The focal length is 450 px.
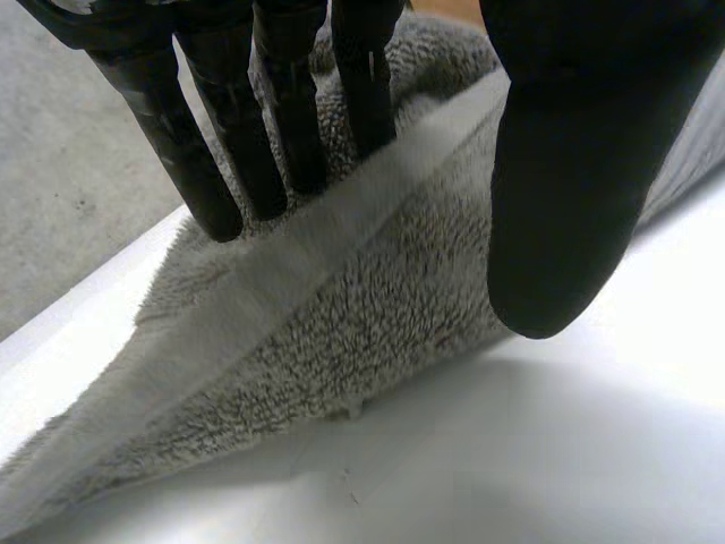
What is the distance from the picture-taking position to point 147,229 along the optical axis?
64.1cm

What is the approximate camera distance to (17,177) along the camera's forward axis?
1.731ft

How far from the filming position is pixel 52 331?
46.8 centimetres

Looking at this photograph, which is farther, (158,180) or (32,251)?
(158,180)

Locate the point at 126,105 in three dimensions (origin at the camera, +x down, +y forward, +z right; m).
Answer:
(-0.242, 0.629, -0.338)

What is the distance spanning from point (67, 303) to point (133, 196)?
0.18 metres

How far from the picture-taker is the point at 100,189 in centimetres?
59.7

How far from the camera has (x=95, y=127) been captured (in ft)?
1.96

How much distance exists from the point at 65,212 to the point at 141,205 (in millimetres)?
97

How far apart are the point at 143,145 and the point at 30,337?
306mm

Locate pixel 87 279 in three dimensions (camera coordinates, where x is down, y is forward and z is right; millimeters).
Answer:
(5, 568, -355)

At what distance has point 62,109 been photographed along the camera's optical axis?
1.861 feet

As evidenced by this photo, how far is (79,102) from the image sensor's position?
0.58 m

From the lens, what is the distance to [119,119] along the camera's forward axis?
620 millimetres

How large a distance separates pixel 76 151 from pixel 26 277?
0.17 meters

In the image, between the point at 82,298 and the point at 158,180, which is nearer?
the point at 82,298
